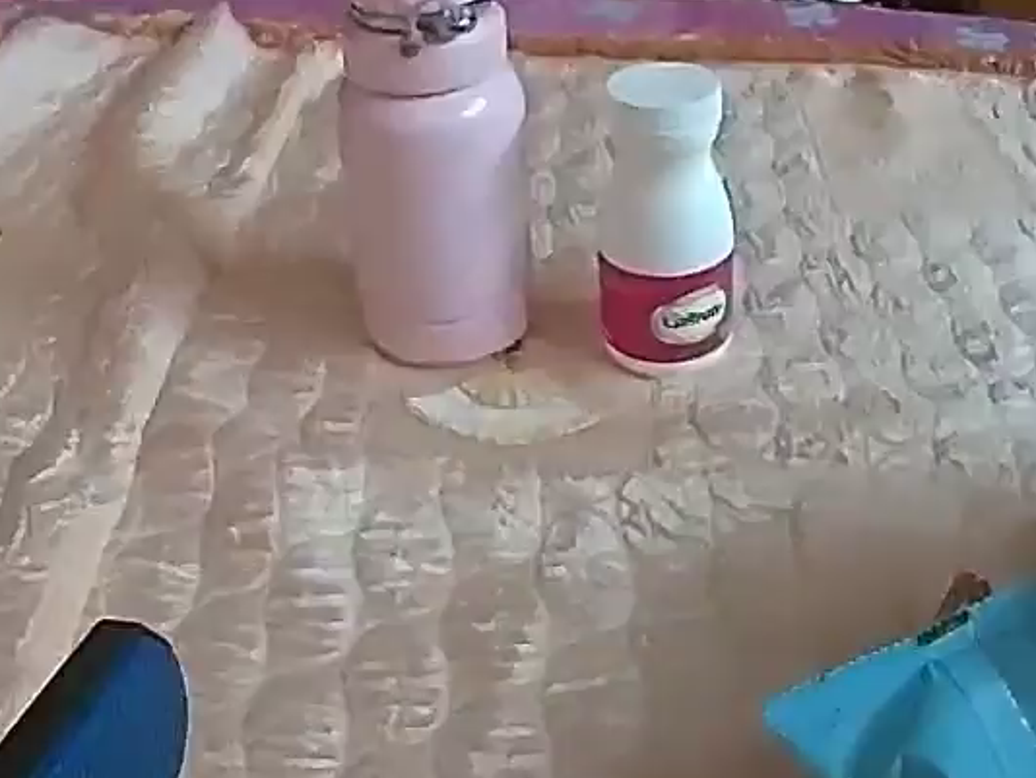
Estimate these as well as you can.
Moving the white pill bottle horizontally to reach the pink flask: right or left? left
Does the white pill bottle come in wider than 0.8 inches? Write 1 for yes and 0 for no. 1
